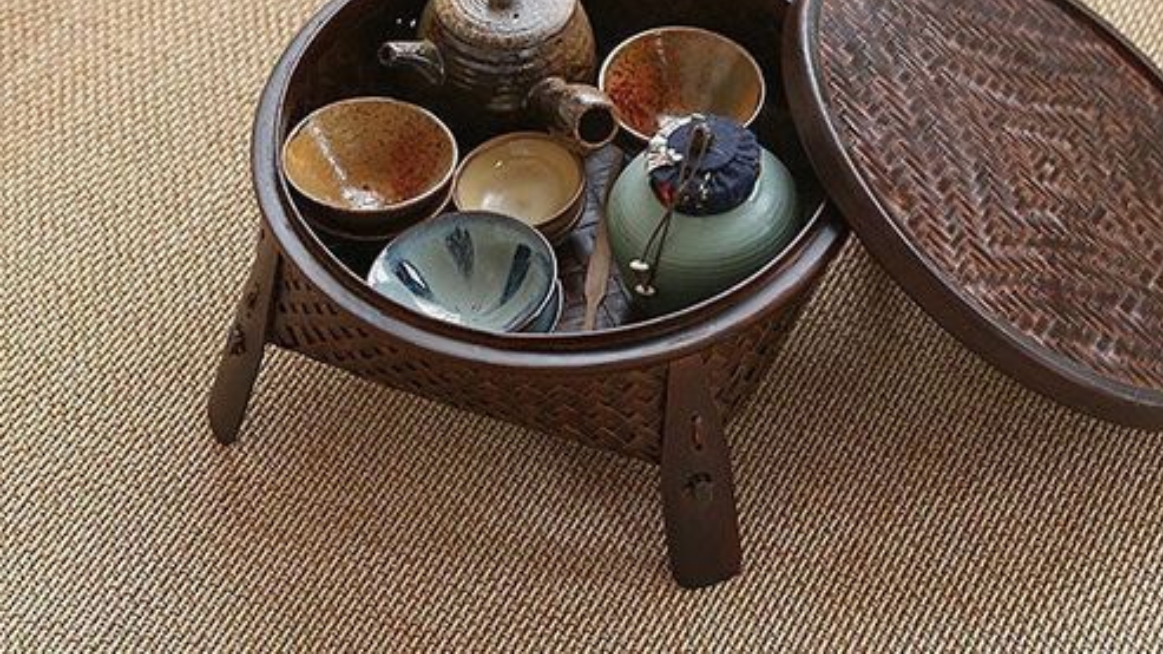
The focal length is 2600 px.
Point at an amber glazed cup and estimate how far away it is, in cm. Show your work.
Pixel: (369, 166)
Opposite edges: (281, 168), (456, 164)
Span in pixels = sqrt((456 - 281)^2 + (168 - 164)^2) = 175 px
Actual span ≈ 8.4 cm
Depth = focal length * actual span / span in pixels = 2600 * 8.4 / 175 = 124.8 cm
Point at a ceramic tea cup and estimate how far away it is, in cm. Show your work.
Pixel: (470, 270)
Opposite edges: (369, 267), (555, 275)
Span in pixels = sqrt((555 - 369)^2 + (275 - 267)^2) = 186 px
Actual span ≈ 8.8 cm
Depth = focal length * actual span / span in pixels = 2600 * 8.8 / 186 = 123.0 cm
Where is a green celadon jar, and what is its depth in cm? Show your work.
Pixel: (699, 232)
Opposite edges: (614, 258), (796, 201)
Span in pixels = sqrt((796 - 614)^2 + (258 - 201)^2) = 191 px
Actual span ≈ 8.8 cm
Depth = focal length * actual span / span in pixels = 2600 * 8.8 / 191 = 119.8 cm
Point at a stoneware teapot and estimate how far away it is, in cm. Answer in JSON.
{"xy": [510, 48], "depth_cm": 123.0}
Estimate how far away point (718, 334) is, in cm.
114.3
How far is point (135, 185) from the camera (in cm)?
140.6
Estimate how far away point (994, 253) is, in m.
1.196
